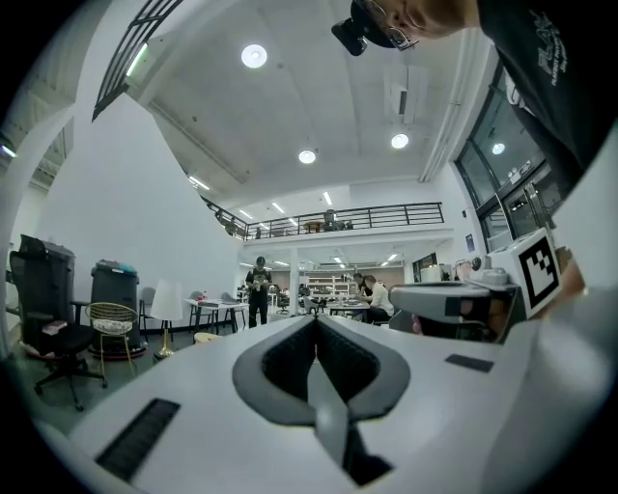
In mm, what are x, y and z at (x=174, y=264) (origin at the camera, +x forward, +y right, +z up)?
(2027, -2415, -336)

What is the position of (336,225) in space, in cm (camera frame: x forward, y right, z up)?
(507.4, 93.7, 73.7)

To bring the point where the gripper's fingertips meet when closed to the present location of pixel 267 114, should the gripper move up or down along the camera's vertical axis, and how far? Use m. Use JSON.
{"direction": "up", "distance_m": 4.162}

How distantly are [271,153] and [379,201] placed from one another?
4469 mm

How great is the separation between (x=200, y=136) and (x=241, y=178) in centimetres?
269.3

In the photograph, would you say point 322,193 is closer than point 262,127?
No

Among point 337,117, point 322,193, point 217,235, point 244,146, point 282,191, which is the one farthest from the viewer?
point 322,193

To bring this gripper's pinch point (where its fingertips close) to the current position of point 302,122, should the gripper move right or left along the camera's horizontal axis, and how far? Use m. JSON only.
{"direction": "left", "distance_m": 0.242}

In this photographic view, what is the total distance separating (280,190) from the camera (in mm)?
5933

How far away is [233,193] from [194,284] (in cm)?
577.4

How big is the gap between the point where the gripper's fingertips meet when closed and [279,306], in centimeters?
696.6

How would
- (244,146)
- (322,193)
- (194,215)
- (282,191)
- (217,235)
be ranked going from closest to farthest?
(194,215), (217,235), (244,146), (282,191), (322,193)

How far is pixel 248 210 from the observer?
8.209 metres

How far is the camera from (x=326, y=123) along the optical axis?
3.865 metres

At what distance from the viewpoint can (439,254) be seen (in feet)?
14.708

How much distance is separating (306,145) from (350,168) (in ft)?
6.058

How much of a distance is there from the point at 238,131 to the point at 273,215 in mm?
5311

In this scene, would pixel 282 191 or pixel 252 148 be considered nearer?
pixel 252 148

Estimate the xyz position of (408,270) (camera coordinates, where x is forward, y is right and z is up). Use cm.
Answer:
(780.6, 600.6, -150.1)

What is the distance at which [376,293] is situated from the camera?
2570 mm

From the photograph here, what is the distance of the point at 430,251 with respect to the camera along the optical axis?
17.929 ft

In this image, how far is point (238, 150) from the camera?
15.575 feet

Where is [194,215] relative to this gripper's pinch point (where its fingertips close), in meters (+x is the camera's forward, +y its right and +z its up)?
(2.342, -2.330, 0.667)

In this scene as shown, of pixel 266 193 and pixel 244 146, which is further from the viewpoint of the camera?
pixel 266 193

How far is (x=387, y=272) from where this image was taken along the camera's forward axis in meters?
8.431

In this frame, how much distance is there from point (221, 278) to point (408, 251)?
6.930 metres

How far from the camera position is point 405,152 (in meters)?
4.429
